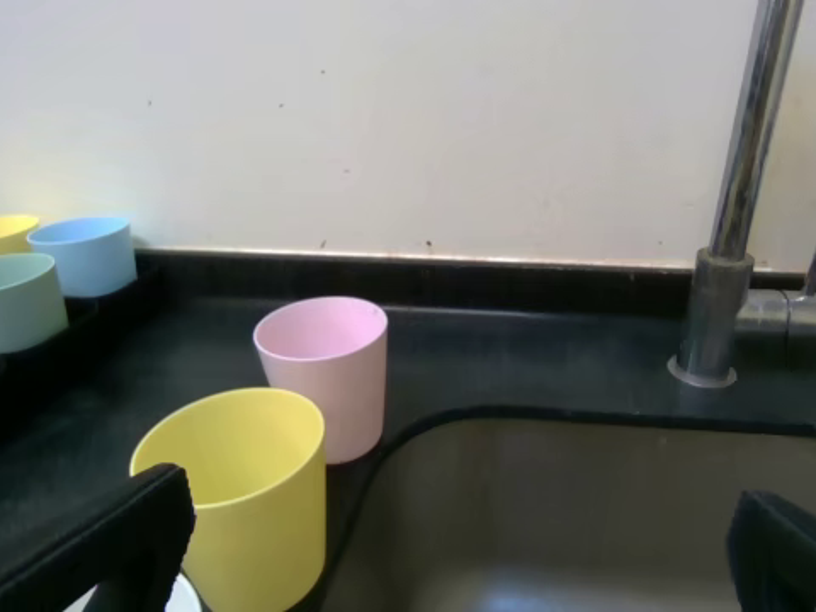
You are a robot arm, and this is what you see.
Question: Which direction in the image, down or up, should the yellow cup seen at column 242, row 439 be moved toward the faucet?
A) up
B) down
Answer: A)

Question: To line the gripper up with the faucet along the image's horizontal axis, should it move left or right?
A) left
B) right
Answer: B)

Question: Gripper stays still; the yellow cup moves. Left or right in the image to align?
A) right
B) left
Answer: A)

